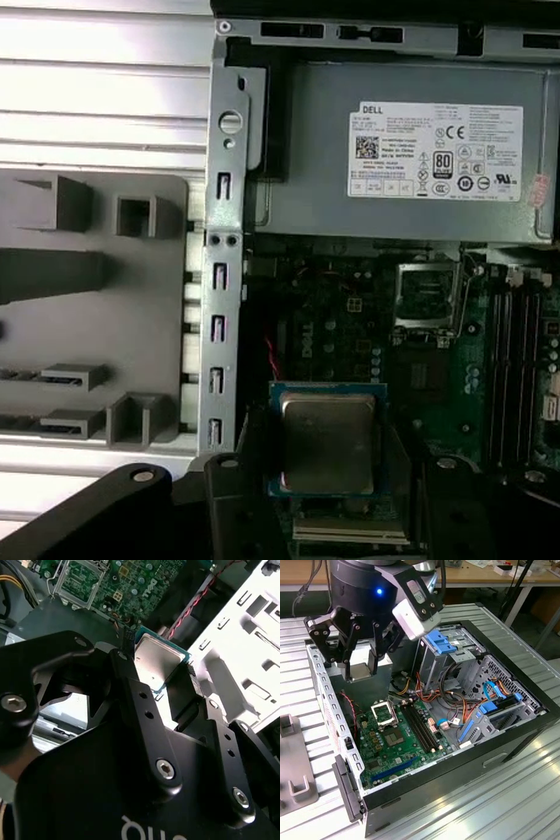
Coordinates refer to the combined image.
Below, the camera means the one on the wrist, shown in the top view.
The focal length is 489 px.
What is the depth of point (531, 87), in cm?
21.5
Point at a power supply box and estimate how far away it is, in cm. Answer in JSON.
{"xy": [410, 155], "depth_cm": 21.7}
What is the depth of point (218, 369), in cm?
20.6
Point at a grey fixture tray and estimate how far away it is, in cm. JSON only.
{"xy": [43, 316], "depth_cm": 37.5}
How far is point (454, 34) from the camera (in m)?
0.206
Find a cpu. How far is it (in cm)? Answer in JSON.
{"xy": [327, 439], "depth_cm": 15.3}
